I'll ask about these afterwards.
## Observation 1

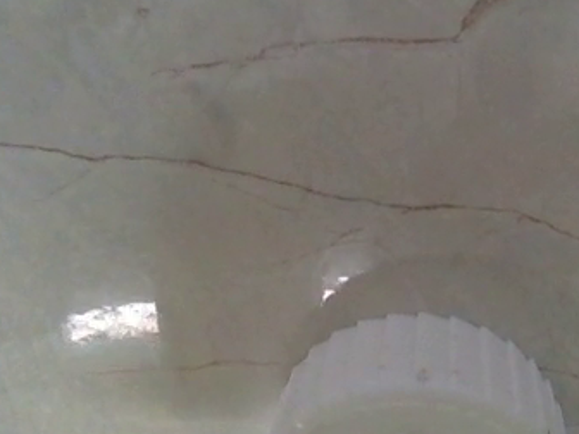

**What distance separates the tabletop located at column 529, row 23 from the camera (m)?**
0.072

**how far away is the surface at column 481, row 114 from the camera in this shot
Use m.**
0.077

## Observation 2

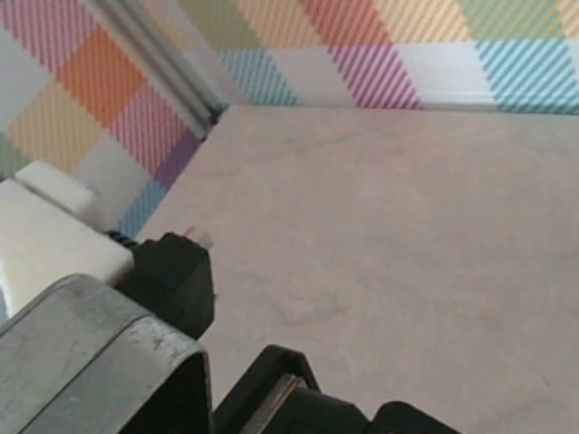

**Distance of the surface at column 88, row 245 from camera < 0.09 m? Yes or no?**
no

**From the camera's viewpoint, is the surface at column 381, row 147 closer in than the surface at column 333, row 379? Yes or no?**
no

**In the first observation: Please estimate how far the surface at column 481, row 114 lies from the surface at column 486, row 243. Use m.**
0.017

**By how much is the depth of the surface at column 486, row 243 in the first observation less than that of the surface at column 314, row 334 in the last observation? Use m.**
0.503

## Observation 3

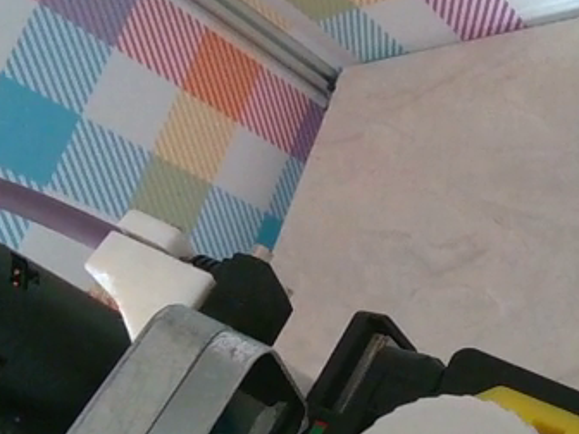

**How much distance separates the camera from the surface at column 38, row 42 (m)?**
0.755

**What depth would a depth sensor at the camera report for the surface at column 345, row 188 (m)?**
0.777

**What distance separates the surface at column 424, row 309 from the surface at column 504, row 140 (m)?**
0.174

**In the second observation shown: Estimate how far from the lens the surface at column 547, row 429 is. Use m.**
0.431

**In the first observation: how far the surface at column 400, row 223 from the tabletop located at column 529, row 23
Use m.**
0.028

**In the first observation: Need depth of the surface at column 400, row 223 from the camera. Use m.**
0.085

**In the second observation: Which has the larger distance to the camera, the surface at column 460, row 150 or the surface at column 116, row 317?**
surface at column 460, row 150

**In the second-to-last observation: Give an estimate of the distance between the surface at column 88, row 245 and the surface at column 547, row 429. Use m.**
0.402

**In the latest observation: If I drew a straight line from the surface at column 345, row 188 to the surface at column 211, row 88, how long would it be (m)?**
0.224

